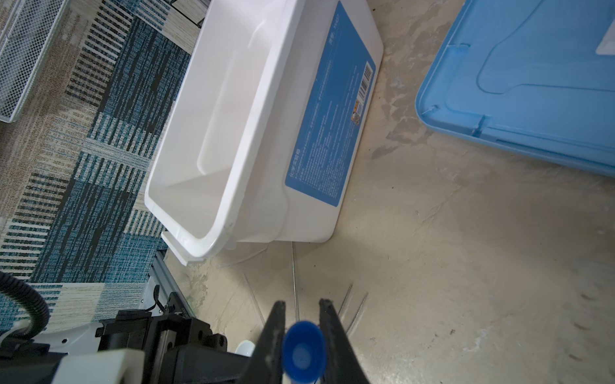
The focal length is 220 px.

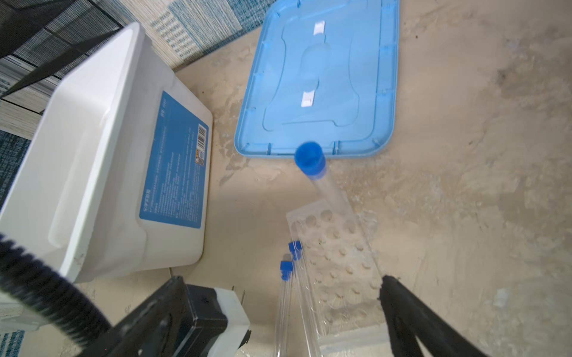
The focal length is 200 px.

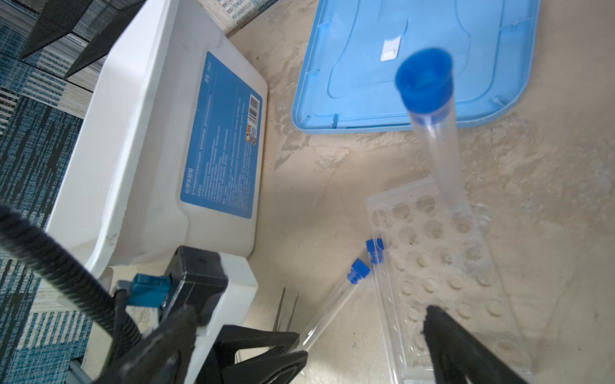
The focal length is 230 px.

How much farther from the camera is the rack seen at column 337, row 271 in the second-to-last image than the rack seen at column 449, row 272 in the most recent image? 4.5 centimetres
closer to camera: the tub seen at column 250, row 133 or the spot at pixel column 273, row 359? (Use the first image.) The spot at pixel column 273, row 359
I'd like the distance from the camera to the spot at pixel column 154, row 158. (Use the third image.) 21.7 centimetres
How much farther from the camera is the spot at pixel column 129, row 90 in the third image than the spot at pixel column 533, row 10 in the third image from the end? 20.5 centimetres
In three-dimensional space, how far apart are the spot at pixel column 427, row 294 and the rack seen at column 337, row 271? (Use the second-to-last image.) 8.7 centimetres
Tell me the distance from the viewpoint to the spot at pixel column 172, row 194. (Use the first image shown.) 30.9 centimetres
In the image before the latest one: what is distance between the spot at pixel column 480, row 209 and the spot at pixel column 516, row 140 7.7 centimetres
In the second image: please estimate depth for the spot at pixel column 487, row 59 23.8 centimetres
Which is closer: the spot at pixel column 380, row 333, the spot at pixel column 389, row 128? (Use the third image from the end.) The spot at pixel column 380, row 333
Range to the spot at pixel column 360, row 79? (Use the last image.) 28.4 centimetres
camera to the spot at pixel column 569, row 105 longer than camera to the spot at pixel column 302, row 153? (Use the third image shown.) Nope
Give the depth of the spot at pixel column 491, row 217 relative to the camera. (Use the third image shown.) 18.3 centimetres
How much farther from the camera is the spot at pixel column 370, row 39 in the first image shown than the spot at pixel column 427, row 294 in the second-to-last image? 7.7 centimetres
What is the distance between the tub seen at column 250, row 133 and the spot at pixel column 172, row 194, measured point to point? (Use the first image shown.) 21.8 centimetres
